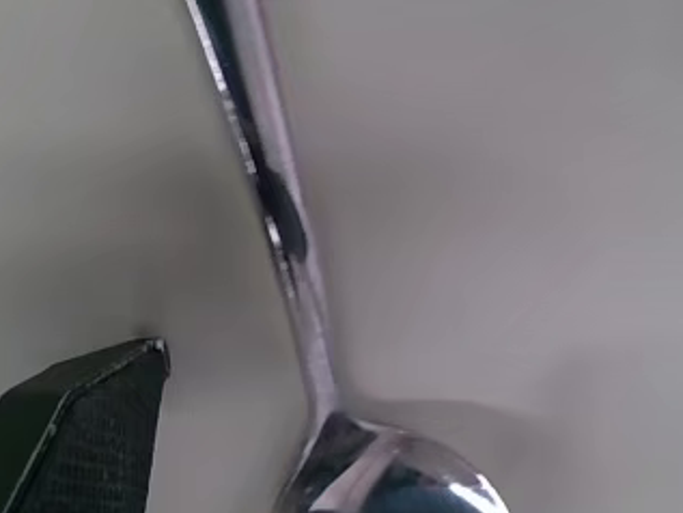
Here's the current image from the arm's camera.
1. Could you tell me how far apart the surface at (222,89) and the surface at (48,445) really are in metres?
0.05 metres
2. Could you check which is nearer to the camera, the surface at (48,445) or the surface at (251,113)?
the surface at (48,445)
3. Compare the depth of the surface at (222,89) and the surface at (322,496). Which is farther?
the surface at (322,496)
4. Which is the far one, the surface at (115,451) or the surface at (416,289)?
the surface at (416,289)
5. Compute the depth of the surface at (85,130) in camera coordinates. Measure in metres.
0.09 metres
